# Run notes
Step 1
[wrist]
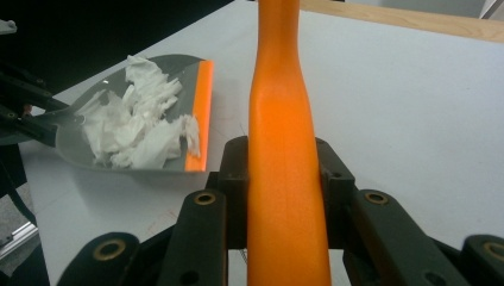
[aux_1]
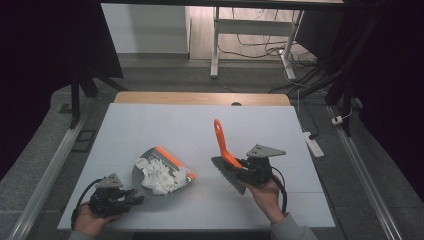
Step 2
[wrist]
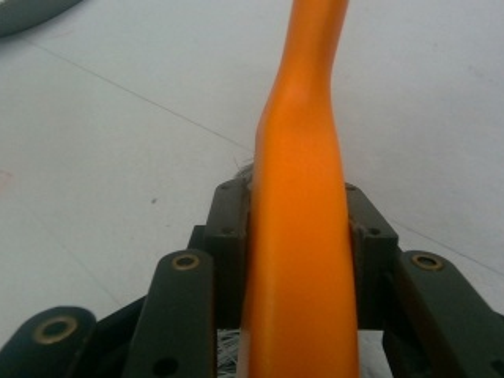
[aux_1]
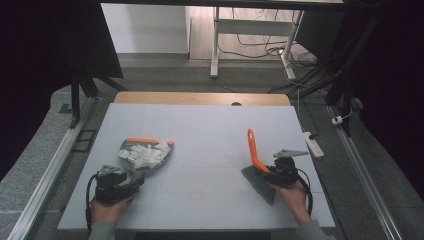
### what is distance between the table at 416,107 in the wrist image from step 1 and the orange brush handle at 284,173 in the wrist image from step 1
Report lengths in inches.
9.6

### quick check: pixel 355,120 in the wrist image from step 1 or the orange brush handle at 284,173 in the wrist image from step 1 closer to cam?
orange brush handle at 284,173 in the wrist image from step 1

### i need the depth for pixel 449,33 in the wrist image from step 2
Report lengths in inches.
6.9

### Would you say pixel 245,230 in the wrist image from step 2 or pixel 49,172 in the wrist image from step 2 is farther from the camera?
pixel 49,172 in the wrist image from step 2

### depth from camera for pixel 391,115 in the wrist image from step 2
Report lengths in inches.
6.4

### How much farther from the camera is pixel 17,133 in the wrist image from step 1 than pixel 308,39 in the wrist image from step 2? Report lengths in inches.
6.0

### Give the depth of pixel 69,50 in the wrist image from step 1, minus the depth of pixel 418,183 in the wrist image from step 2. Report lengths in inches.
12.0

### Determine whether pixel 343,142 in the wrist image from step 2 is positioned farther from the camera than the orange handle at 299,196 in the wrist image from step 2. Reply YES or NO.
YES

